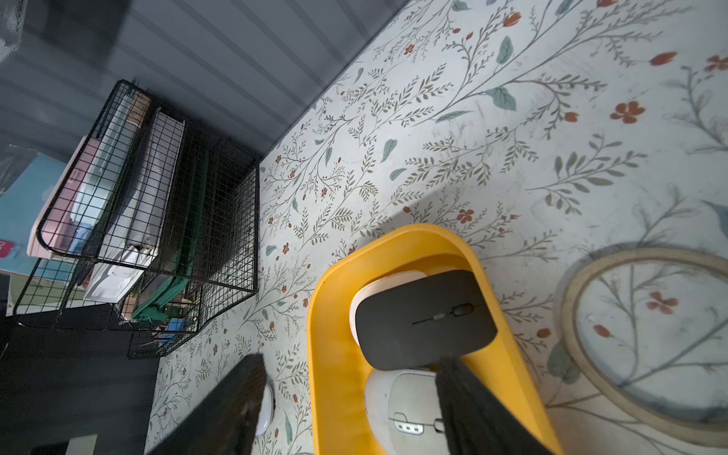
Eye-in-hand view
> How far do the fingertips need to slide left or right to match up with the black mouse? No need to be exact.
Just about 0.05 m right.
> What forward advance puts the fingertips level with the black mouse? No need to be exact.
0.08 m ahead.
